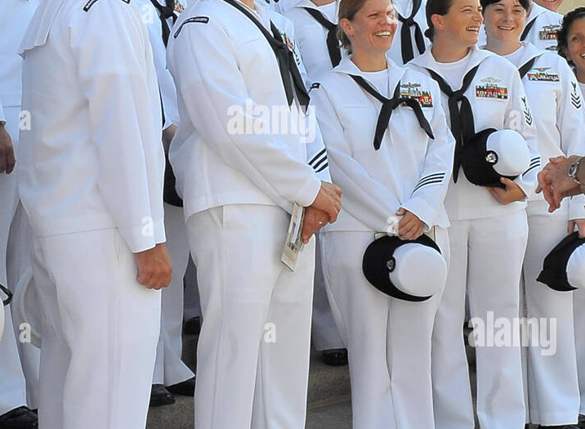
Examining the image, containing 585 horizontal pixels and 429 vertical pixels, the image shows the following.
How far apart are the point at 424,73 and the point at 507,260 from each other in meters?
1.08

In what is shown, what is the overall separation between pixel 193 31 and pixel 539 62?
2.54 metres

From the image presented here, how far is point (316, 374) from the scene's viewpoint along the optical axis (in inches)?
218

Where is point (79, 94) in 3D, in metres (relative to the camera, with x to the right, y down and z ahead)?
(-0.76, -0.43, 3.53)

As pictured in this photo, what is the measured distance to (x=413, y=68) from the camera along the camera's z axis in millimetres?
5421

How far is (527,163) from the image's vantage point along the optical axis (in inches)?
201

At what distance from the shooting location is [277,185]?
403 cm

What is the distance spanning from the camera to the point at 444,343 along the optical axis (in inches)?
203

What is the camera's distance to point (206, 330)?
13.2 feet

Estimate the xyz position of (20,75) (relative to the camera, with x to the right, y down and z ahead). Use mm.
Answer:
(-1216, -619, 4409)

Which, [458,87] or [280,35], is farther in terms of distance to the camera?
[458,87]

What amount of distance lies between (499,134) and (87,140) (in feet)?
7.88

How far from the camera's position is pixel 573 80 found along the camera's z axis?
19.6ft

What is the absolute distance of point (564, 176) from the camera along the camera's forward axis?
3.91 m

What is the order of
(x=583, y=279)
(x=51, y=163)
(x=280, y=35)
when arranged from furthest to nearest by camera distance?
(x=583, y=279) > (x=280, y=35) > (x=51, y=163)

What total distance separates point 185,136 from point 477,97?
6.00 ft

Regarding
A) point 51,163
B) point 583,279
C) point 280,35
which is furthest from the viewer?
point 583,279

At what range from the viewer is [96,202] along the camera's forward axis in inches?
137

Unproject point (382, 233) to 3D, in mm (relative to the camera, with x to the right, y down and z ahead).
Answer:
(440, 90, 4898)

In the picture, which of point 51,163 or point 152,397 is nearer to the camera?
point 51,163

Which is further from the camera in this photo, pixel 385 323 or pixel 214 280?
pixel 385 323

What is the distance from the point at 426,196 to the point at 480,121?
29.5 inches

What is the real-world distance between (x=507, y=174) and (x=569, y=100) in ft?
3.54
